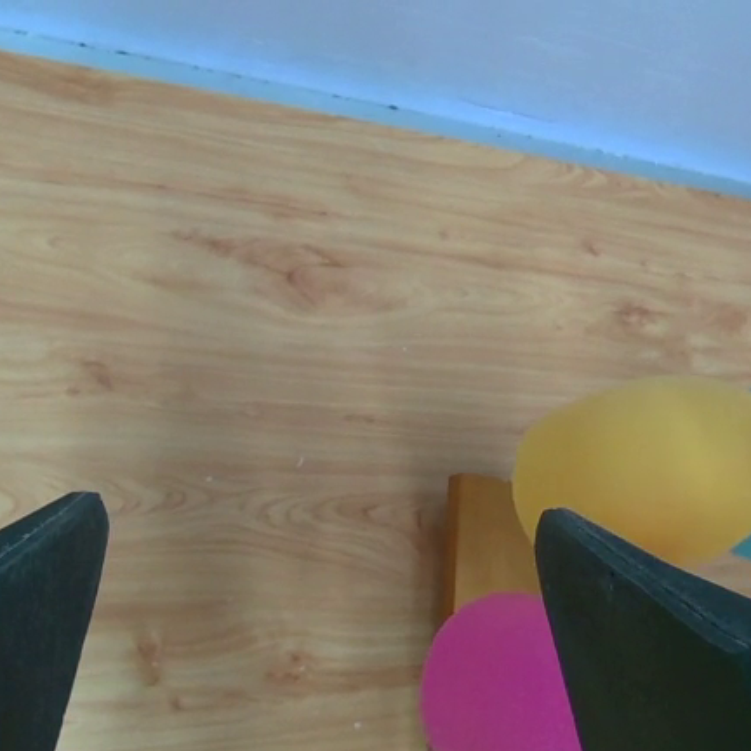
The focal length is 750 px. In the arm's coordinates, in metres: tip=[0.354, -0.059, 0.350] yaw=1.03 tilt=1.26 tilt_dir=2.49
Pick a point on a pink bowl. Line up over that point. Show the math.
Pink bowl: at (494, 699)
Spot straight below the gripper: (142, 645)
Gap right in the image: about 0.111 m
Gap up in the image: about -0.030 m
Image right, in the arm's axes = (cos(yaw), sin(yaw)) = (cos(1.03), sin(1.03)) = (0.515, 0.857)
Image up, in the arm's axes = (-sin(yaw), cos(yaw)) = (-0.857, 0.515)
Move = gap right * image right + gap up * image up = 0.111 * (0.515, 0.857) + (-0.030) * (-0.857, 0.515) = (0.083, 0.080) m
New position = tip + move = (0.354, -0.059) + (0.083, 0.080) = (0.437, 0.021) m
Length of the move = sqrt(0.083^2 + 0.080^2) = 0.115 m
Lined up before moving (within 0.02 m)? 0.115 >= 0.02, so no
